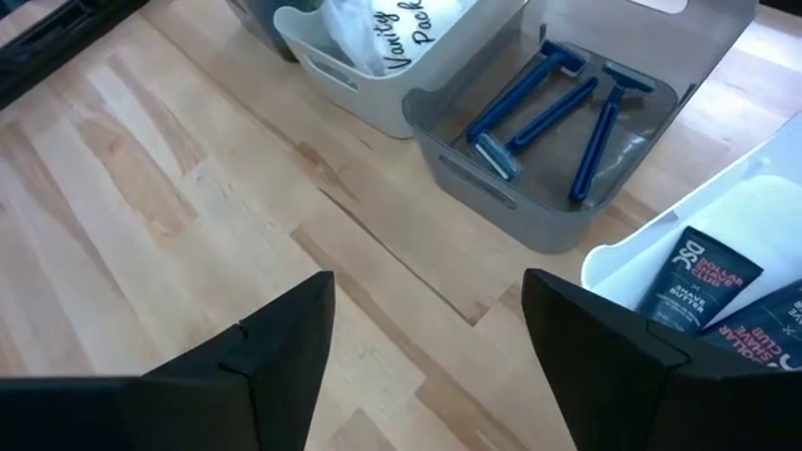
How far is the black tubes near column 708, row 282 beyond where the jaws currently end, along the gripper axis (cm)? Answer: 11.6 centimeters
How far apart sideways are the gripper tips and the white bin near column 752, row 188, and in what direction (cm)? Answer: 22.4 centimeters right
What forward advance puts the fingertips level with the white bin near column 752, row 188 (cm)? Answer: 16.5 centimeters
The gripper needs to line up with the black tubes near column 708, row 282; what side-to-side move does that take (cm)? Answer: 17.2 centimeters right
